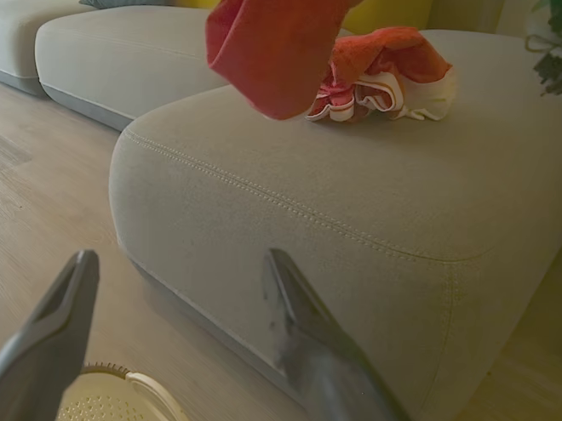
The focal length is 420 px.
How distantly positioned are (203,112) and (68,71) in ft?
3.418

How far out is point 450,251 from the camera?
1.345 feet

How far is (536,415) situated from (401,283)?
0.444 metres

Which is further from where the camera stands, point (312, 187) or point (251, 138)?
point (251, 138)

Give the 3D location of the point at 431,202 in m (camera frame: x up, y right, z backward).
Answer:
(0.007, 0.142, -0.441)

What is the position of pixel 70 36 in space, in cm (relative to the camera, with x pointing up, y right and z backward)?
(59.3, -70.1, -129.1)

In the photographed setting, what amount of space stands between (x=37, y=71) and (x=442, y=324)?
166.1cm

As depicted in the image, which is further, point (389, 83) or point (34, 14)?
point (34, 14)

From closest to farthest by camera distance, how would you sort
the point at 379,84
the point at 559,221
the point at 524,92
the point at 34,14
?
the point at 379,84 → the point at 559,221 → the point at 524,92 → the point at 34,14

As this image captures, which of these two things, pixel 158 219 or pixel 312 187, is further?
pixel 158 219

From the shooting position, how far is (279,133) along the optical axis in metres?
0.537

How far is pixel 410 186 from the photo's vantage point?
1.493 ft

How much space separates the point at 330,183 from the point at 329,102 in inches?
5.26

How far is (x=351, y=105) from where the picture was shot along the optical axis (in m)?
0.520

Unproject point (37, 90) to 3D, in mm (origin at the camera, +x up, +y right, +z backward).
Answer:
(507, -1007, -1575)

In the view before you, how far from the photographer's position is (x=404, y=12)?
134.4 centimetres

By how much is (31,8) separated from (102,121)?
71.5 centimetres

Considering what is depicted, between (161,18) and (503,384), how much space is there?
52.12 inches

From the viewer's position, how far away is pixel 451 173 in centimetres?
48.0

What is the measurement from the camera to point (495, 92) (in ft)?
2.280

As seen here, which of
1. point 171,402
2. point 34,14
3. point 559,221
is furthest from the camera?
point 34,14

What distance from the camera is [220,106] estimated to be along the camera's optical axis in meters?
0.613

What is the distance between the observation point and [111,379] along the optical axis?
0.454m
